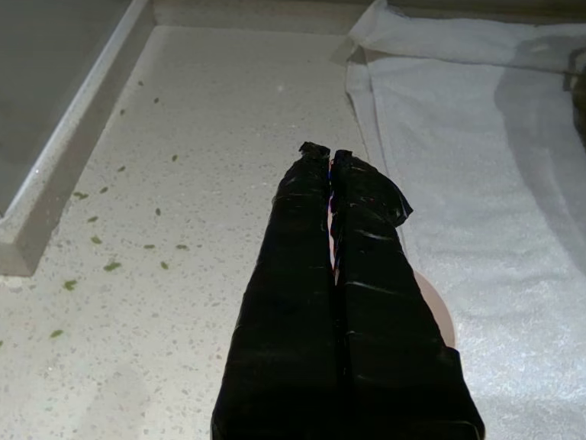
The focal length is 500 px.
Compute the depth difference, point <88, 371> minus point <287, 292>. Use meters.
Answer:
0.23m.
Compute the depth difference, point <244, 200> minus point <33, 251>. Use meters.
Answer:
0.06m.
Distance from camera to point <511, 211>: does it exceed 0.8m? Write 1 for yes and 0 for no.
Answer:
0
